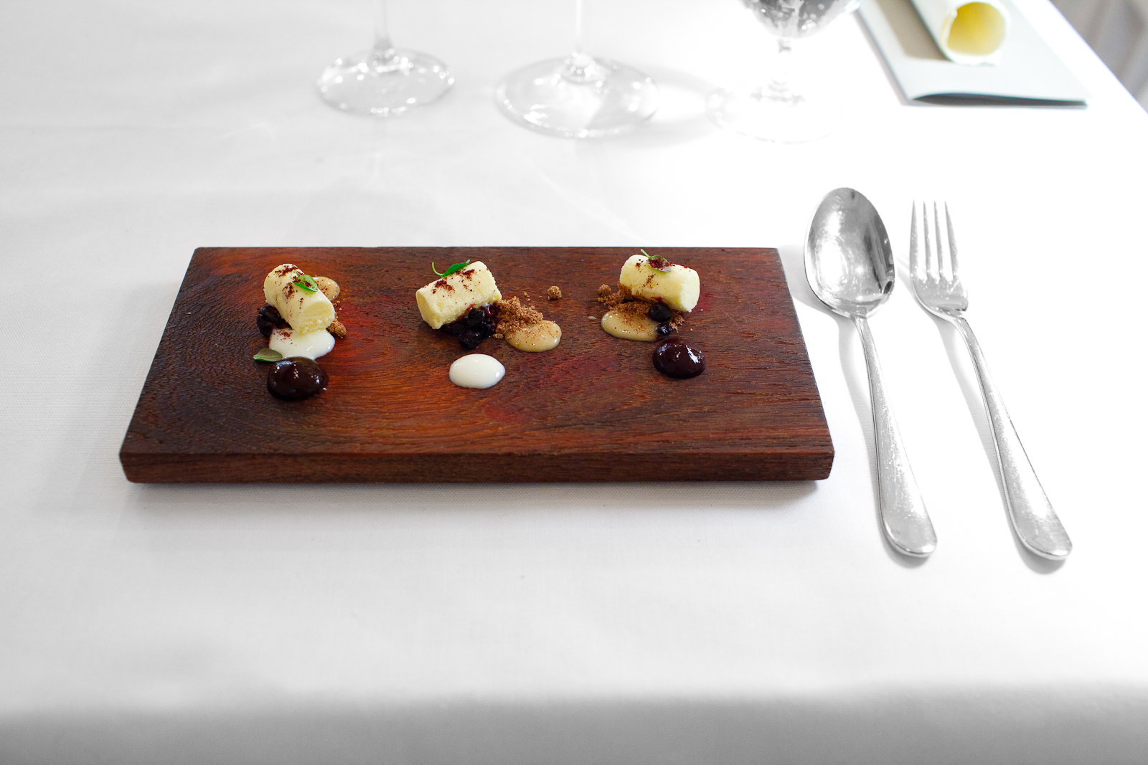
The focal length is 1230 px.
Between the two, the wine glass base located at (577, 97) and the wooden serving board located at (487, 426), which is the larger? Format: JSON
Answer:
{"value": "wooden serving board"}
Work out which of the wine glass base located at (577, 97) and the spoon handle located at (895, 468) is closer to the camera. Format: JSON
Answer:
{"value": "spoon handle"}
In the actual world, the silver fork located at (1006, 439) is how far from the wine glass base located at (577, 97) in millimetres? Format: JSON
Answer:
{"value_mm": 333}
